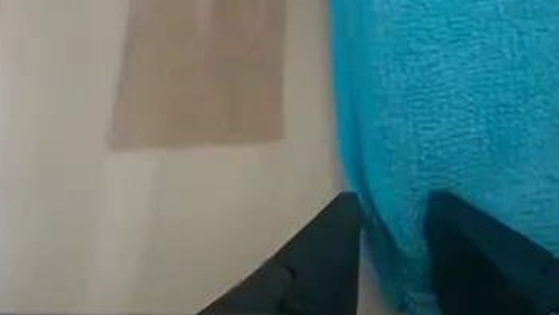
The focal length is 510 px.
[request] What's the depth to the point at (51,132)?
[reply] 0.138 m
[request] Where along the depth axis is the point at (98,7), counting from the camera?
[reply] 0.145 m
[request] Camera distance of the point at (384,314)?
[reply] 0.106 m
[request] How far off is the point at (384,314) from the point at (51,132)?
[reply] 0.093 m
